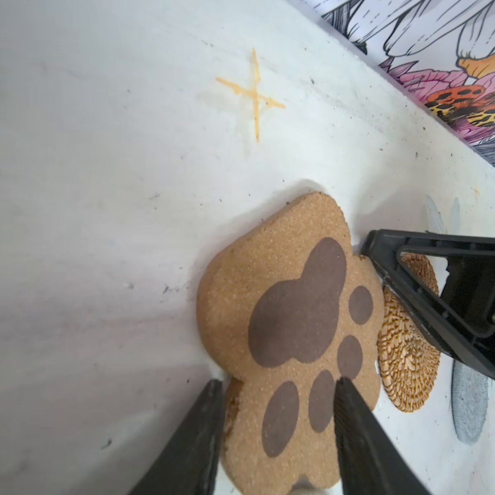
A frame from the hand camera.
Q1. How far is the paw-print coaster located at (293, 321) from where the fingertips are in centimeters? Roughly is fine. Tell me briefly.
A1. 3 centimetres away.

